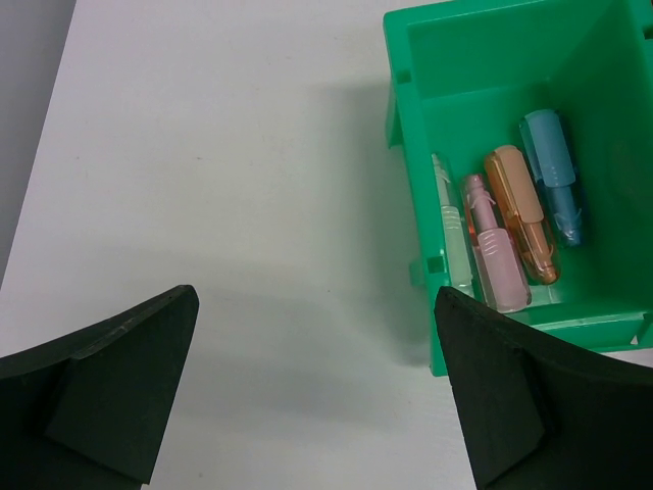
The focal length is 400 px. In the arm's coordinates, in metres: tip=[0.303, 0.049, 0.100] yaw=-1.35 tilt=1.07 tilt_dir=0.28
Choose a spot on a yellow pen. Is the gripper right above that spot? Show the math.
Yellow pen: at (511, 183)
Spot straight below the gripper: (338, 306)
Offset right in the picture ≈ 0.105 m
Offset up in the picture ≈ 0.069 m
Picture right, in the arm's axes = (cos(yaw), sin(yaw)) = (cos(-1.35), sin(-1.35)) = (0.219, -0.976)
Picture up, in the arm's axes = (-sin(yaw), cos(yaw)) = (0.976, 0.219)
Move = offset right × picture right + offset up × picture up = 0.105 × (0.219, -0.976) + 0.069 × (0.976, 0.219) = (0.090, -0.087) m
Target = tip + move = (0.303, 0.049) + (0.090, -0.087) = (0.393, -0.038) m
Length of the move = √(0.090² + (-0.087)²) = 0.125 m
Lined up (within 0.02 m)? 0.125 ≥ 0.02, so no
